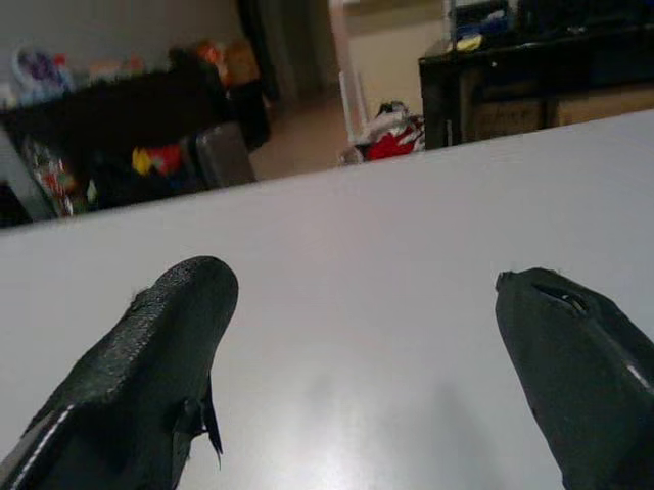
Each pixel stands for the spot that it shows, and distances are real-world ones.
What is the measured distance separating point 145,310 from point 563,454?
0.082 metres

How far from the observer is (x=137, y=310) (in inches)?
2.93

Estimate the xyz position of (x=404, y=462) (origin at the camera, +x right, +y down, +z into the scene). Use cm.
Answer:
(3.5, 10.3, 19.5)

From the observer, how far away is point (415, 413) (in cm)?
21.7

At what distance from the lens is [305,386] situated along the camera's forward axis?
0.248 m

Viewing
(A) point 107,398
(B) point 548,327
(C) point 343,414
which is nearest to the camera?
(A) point 107,398

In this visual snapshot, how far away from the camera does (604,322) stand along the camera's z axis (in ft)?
0.231

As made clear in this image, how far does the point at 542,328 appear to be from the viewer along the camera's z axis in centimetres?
8.3

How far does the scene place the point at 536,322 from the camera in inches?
3.34

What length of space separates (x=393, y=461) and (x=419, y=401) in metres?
0.036

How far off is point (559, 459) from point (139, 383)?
0.079 metres

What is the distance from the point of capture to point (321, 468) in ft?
0.660

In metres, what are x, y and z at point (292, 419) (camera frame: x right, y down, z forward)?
(-0.021, 0.096, 0.229)

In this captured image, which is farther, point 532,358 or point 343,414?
point 343,414

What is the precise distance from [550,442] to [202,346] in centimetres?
7.4

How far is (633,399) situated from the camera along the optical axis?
0.207ft

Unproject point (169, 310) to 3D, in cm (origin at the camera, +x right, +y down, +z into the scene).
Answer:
(-2.8, 1.2, 7.3)

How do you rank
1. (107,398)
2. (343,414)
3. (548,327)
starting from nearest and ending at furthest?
(107,398), (548,327), (343,414)

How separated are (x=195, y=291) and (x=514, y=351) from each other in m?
0.073

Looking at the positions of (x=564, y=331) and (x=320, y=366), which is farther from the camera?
(x=320, y=366)

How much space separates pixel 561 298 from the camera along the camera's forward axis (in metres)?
0.078

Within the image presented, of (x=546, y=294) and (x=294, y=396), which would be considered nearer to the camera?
(x=546, y=294)

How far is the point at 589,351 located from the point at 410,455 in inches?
5.97
